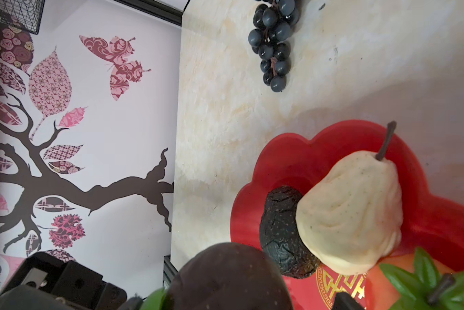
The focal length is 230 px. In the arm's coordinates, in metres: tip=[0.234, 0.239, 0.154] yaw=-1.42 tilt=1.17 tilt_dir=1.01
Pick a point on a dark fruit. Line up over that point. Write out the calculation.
Dark fruit: at (282, 245)
Where the gripper would land: (240, 308)
Gap right in the image ≈ -0.076 m (measured parallel to the ground, though from here the point appears right of the landing spot)
Gap up in the image ≈ 0.015 m
Image right, in the arm's axes = (cos(yaw), sin(yaw)) = (cos(-1.42), sin(-1.42)) = (0.150, -0.989)
Image up, in the arm's axes = (-sin(yaw), cos(yaw)) = (0.989, 0.150)
Move = gap right × image right + gap up × image up = -0.076 × (0.150, -0.989) + 0.015 × (0.989, 0.150) = (0.003, 0.077) m
Target = tip + move = (0.234, 0.239) + (0.003, 0.077) = (0.237, 0.316) m
Length of the move = √(0.003² + 0.077²) = 0.077 m
Lined up to begin with (within 0.02 m)? 0.077 ≥ 0.02, so no
